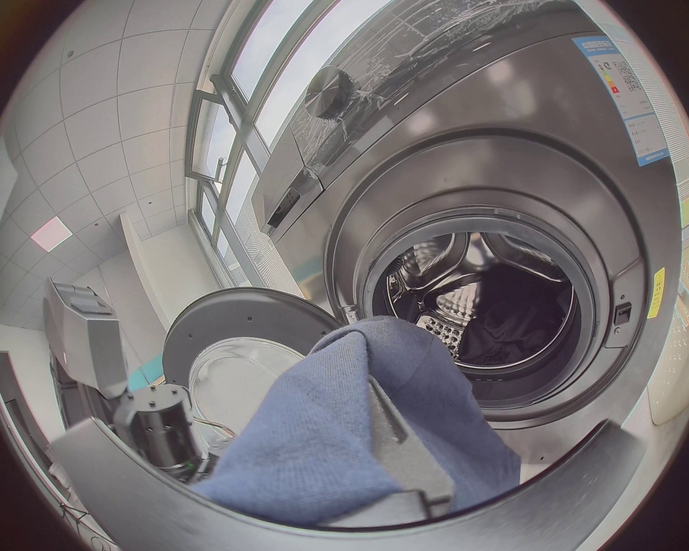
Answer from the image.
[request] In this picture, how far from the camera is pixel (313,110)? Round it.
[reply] It's about 0.17 metres away.
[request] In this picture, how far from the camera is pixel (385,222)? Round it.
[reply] It's about 0.21 metres away.
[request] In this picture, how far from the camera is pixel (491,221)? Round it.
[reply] It's about 0.14 metres away.
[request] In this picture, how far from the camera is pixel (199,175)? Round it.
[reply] It's about 1.91 metres away.
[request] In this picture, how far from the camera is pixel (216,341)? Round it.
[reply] It's about 0.28 metres away.
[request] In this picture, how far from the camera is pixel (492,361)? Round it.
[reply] It's about 0.29 metres away.
